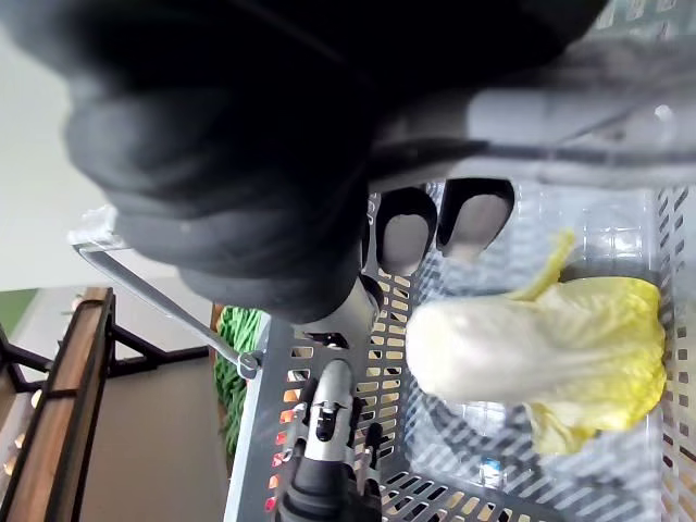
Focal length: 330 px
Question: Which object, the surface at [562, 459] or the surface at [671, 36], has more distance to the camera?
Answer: the surface at [562, 459]

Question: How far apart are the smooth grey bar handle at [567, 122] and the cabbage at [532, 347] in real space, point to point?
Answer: 21.6 centimetres

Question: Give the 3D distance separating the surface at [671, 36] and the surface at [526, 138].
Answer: 22.8 centimetres

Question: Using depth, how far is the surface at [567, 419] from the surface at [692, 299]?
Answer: 11.6 centimetres

